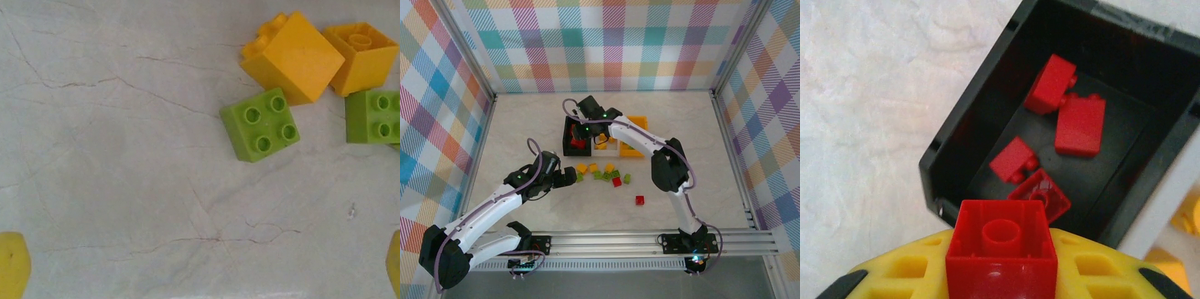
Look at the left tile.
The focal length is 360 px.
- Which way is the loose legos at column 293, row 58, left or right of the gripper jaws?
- right
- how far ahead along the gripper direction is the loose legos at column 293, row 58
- Still 4.3 in.
